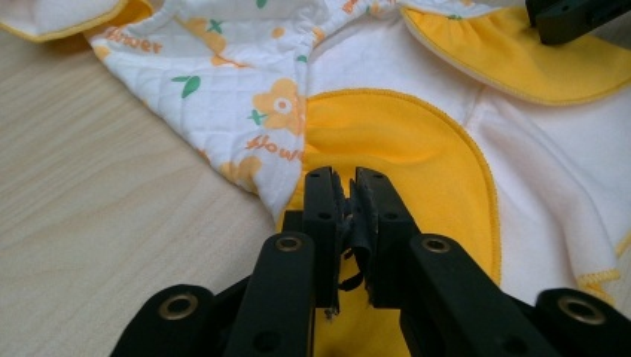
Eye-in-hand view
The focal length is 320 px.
### How much more distant than the yellow panel @ 402,149 is the point at 61,73?
a) 7.5 cm b) 3.7 cm
b) 3.7 cm

### Who's farther from the camera here, the point at 20,204 or the point at 473,217?
a) the point at 473,217 b) the point at 20,204
b) the point at 20,204

### Estimate how far from the lens the point at 287,15 is.
a) 16.8 cm b) 31.8 cm c) 8.9 cm
a) 16.8 cm

